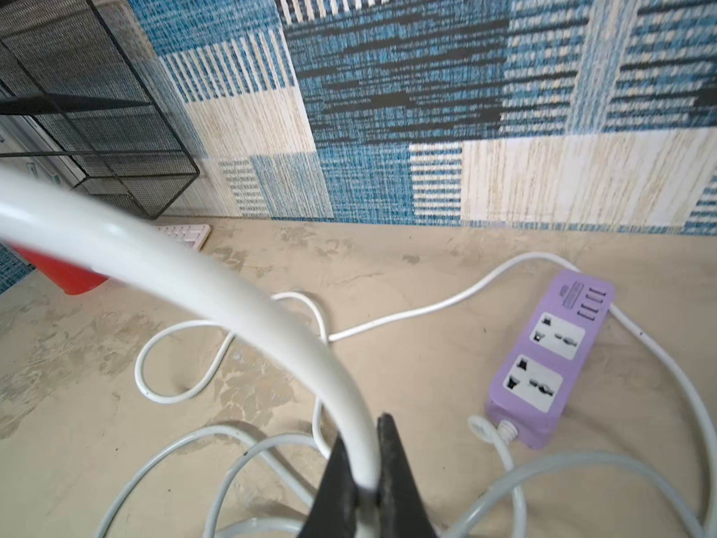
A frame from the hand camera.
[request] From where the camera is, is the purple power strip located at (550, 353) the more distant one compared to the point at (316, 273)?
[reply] No.
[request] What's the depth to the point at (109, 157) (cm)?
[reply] 59.2 cm.
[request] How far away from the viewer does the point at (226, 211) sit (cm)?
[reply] 61.0 cm.
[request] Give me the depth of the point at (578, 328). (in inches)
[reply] 10.1 in.
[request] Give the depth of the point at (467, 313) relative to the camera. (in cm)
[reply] 32.8 cm.
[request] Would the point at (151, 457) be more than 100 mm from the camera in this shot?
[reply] Yes.
